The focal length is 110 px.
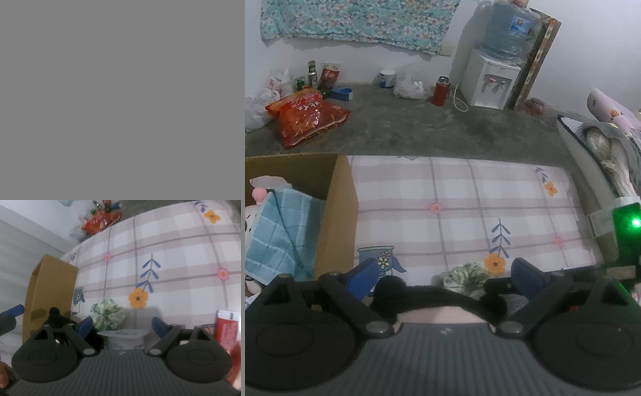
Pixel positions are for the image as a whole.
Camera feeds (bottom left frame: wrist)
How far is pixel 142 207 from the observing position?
818mm

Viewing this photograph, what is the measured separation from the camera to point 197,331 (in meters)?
0.08

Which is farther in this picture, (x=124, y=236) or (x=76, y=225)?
(x=76, y=225)

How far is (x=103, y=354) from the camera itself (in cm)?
6.2

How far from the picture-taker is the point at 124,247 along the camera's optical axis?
0.22m

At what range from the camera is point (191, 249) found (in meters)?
0.14

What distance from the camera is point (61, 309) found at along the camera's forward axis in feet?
0.86

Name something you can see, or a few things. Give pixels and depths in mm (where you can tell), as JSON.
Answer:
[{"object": "red tube", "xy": [225, 328]}, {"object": "white lidded cup", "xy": [123, 335]}, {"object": "mat", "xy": [173, 260], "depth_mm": 156}, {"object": "crumpled green-and-white cloth", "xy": [108, 316]}]

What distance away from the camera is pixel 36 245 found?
1.06m

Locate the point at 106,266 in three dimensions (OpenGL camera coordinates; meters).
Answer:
(-0.033, 0.060, -0.237)

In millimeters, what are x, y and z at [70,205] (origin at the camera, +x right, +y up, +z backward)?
(-719, 1243, -1095)

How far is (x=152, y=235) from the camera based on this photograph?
0.18m

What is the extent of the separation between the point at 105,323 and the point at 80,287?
0.14 metres

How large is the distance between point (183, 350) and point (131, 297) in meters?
0.14

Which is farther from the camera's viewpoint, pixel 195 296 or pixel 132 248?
pixel 132 248

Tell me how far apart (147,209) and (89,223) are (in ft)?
1.96

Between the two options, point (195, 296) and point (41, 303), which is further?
point (41, 303)

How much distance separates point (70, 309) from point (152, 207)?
39.67 inches
